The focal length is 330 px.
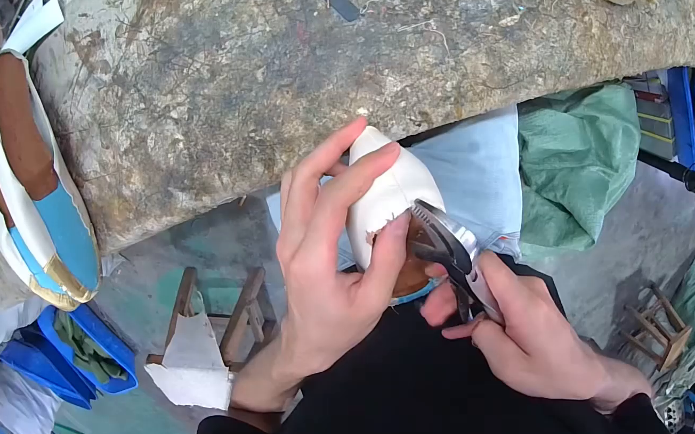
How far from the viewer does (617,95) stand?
0.557 m

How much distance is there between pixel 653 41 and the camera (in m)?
0.189

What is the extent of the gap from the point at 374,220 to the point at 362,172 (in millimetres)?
29

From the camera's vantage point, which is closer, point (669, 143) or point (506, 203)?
point (506, 203)

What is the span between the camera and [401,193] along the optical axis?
18.2 centimetres

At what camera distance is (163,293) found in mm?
1187

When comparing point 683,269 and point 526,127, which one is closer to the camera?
point 526,127

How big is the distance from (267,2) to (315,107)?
87 mm

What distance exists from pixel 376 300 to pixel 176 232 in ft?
3.462

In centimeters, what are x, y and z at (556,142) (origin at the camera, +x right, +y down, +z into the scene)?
(49.5, -17.2, 65.3)

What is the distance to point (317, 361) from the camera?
233 millimetres

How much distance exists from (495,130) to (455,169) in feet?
0.258

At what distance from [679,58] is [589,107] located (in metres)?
0.432

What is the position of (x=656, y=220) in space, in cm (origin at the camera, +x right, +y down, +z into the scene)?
(157.2, 5.9, 112.8)

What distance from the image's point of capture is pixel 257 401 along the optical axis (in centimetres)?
32.8

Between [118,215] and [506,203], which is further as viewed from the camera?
[506,203]

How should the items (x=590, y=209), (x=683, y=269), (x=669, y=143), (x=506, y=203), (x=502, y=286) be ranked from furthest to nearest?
(x=683, y=269)
(x=669, y=143)
(x=590, y=209)
(x=506, y=203)
(x=502, y=286)

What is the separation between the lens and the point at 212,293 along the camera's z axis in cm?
119.4

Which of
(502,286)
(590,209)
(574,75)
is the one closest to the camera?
(502,286)

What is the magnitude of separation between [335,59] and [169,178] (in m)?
0.164

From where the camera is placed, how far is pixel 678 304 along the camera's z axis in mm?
1479

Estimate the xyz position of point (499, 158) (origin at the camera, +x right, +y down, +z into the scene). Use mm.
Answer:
(204, -77, 404)

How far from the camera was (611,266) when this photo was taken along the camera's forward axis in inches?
48.26
